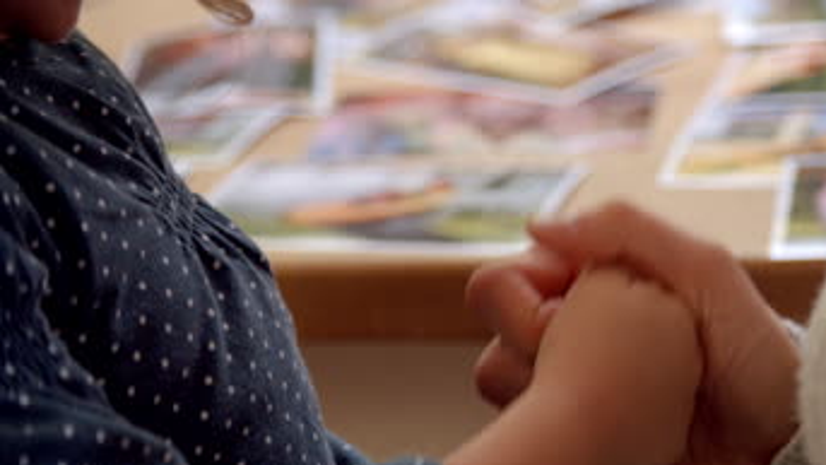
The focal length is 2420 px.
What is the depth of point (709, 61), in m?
1.130
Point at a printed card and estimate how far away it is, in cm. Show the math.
Location: (391, 205)
Edge pixels: (213, 201), (559, 205)
Size in pixels = sqrt((559 - 213)^2 + (205 - 201)^2) = 346 px
Actual size: about 14.5 cm
Depth = focal length * actual size / size in pixels = 2420 * 14.5 / 346 = 101.4 cm
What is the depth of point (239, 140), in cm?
108.2
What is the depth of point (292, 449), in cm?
77.4
